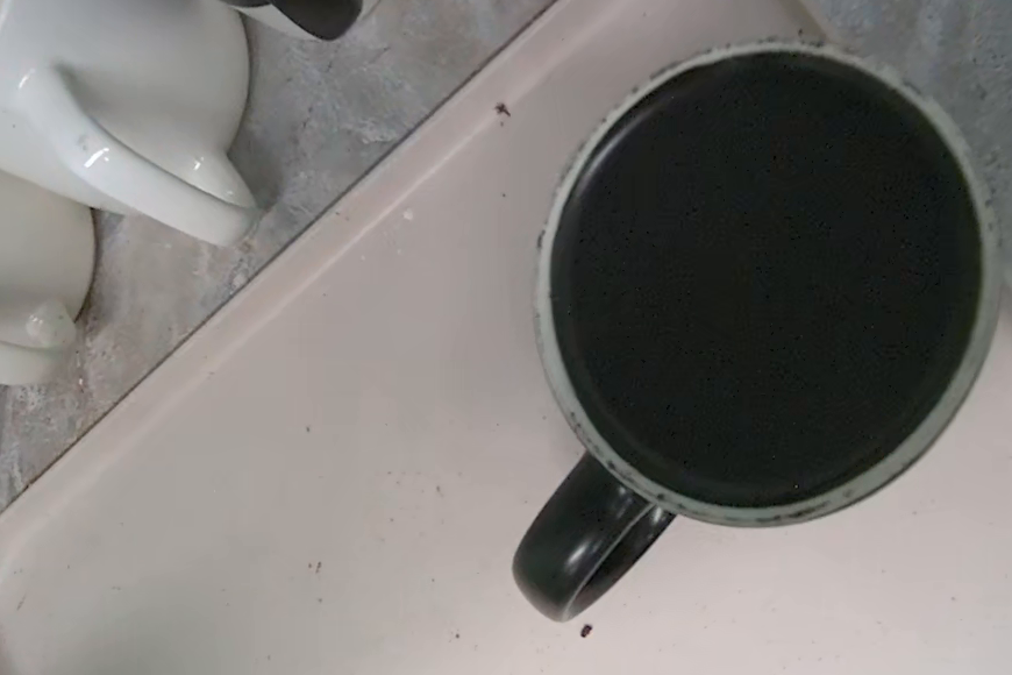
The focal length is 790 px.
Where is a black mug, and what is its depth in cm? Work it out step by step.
Pixel: (760, 282)
Edge pixels: (546, 373), (982, 197)
Apparent size = √((982 - 546)² + (373 - 197)²) = 470 px
Real size ≈ 7.7 cm
Distance = focal length · real size / apparent size = 790 · 7.7 / 470 = 12.9 cm
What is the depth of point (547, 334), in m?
0.147
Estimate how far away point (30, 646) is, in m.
0.320
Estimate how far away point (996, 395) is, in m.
0.207
